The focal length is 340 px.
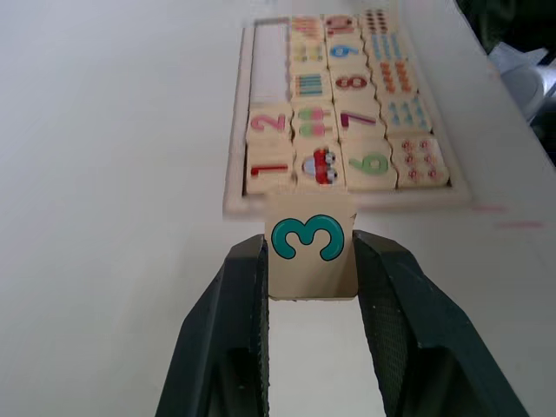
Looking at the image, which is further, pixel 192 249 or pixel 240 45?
pixel 240 45

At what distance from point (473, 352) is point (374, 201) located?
126 millimetres

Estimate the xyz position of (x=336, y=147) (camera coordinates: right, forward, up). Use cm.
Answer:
(3.4, 19.9, 3.5)

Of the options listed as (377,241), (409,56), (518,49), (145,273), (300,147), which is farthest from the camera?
(518,49)

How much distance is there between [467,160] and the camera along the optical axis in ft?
0.633

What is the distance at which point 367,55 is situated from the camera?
24.8 cm

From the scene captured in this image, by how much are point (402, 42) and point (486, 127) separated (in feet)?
0.316

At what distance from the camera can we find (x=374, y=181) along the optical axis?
18.4cm

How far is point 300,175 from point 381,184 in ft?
0.145

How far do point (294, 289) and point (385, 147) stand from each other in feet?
0.426

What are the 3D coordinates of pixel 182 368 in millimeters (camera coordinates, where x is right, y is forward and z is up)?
(-17, 59, -28)

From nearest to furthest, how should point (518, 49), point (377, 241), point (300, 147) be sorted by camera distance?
point (377, 241)
point (300, 147)
point (518, 49)

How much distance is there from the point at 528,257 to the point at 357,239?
0.116 m

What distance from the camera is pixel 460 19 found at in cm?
27.2

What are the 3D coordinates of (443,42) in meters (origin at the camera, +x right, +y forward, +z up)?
(0.125, 0.257, 0.126)

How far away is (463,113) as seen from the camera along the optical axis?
21.4 centimetres

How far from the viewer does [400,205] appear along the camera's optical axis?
178mm

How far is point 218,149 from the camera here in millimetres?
211

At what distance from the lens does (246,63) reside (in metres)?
0.256

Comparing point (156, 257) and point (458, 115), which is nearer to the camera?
point (156, 257)

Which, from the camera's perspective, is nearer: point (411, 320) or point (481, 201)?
point (411, 320)

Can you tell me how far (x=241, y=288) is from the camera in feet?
0.229

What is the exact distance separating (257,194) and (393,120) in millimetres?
96
